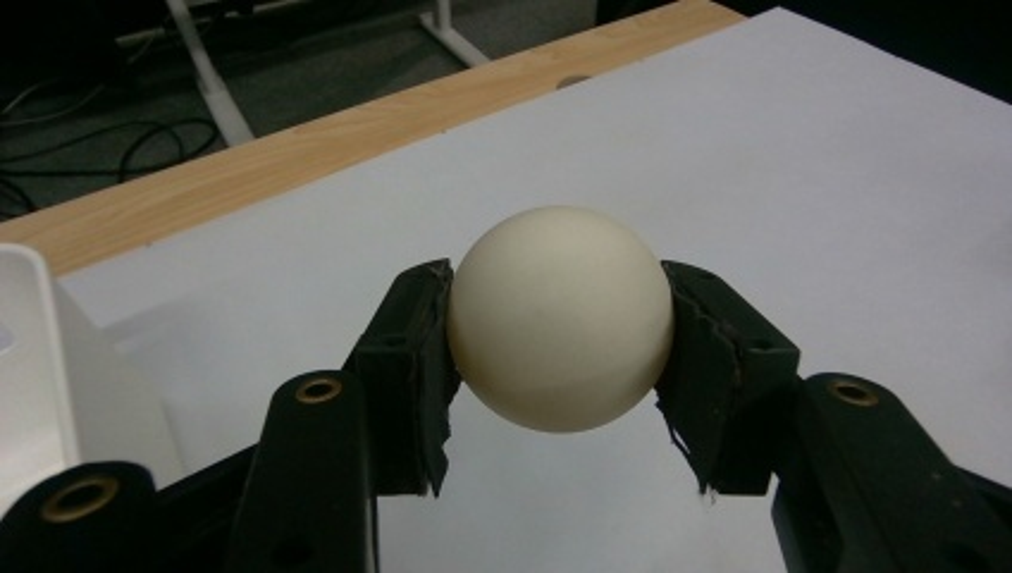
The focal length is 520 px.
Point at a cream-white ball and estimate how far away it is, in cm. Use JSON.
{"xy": [559, 318], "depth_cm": 7.2}
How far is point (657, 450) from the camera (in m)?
0.228
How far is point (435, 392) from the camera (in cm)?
8.3
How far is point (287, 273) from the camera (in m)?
0.286
